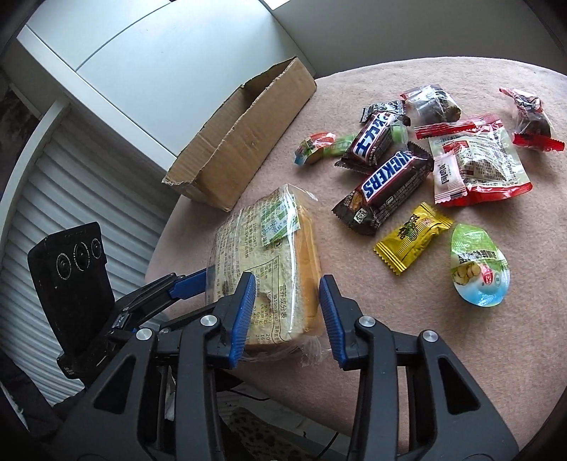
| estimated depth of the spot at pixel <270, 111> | 9.7 in |
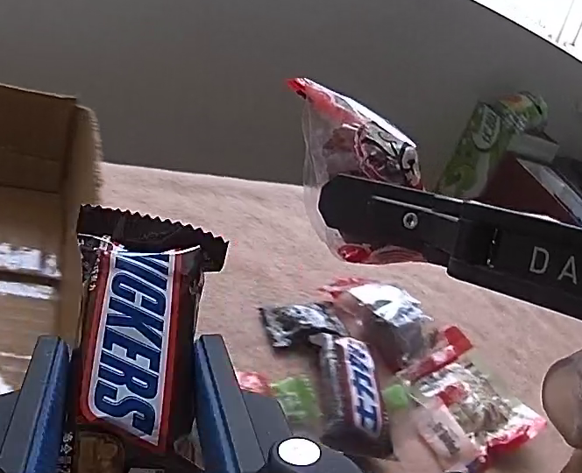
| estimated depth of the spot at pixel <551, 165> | 44.1 in |
